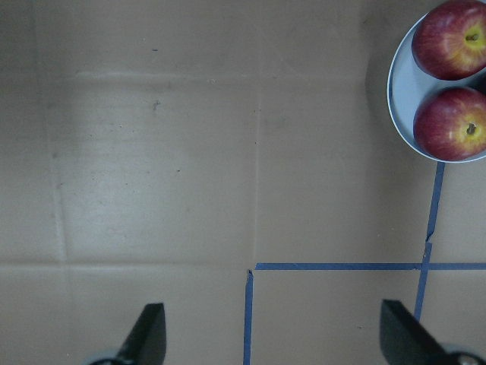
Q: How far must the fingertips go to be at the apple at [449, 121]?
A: 31.0 centimeters
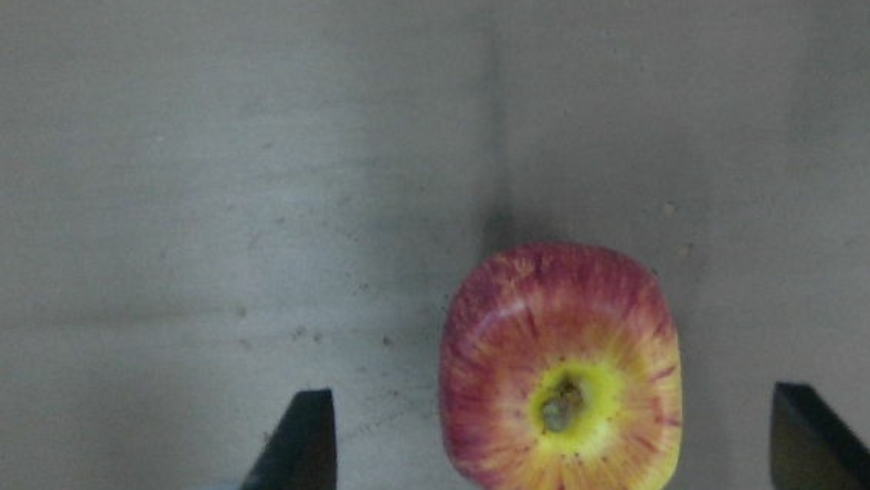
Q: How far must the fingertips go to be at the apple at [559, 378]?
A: 1.5 centimeters
